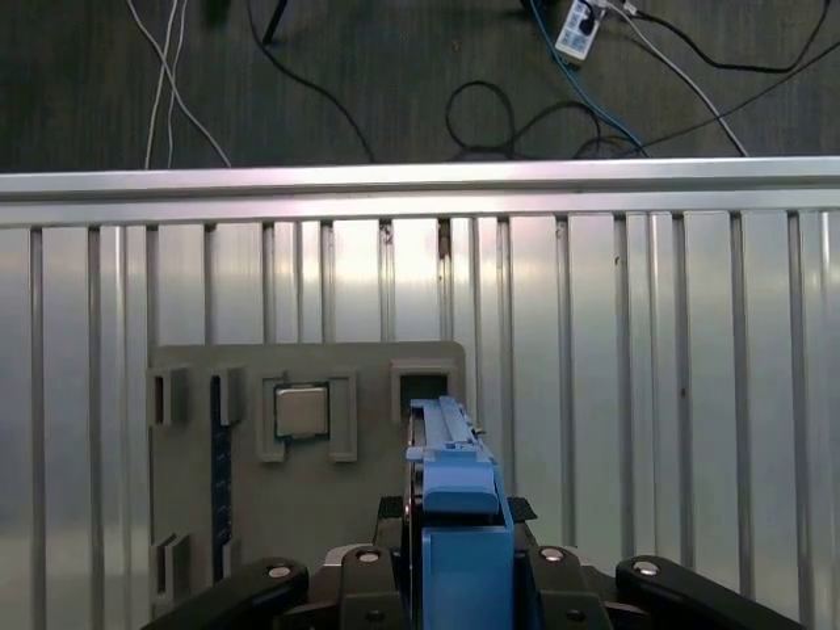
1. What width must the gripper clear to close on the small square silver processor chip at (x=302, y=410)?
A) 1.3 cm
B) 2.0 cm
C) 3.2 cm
C
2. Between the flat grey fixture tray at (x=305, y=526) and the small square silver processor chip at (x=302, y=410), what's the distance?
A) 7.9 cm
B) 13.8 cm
A
